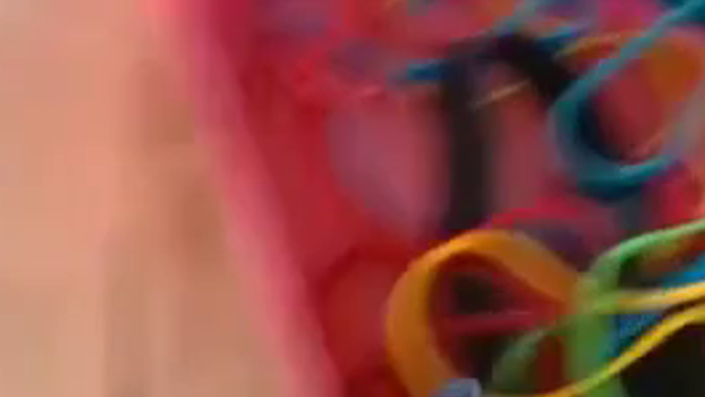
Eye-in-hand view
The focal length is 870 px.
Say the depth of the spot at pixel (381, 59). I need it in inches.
approximately 8.2 in
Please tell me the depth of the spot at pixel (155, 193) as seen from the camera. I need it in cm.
approximately 20.1 cm
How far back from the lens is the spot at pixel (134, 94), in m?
approximately 0.207 m
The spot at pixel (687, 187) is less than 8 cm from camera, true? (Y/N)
N
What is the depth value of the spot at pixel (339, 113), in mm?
approximately 205 mm
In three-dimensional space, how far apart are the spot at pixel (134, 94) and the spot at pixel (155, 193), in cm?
approximately 2.3 cm
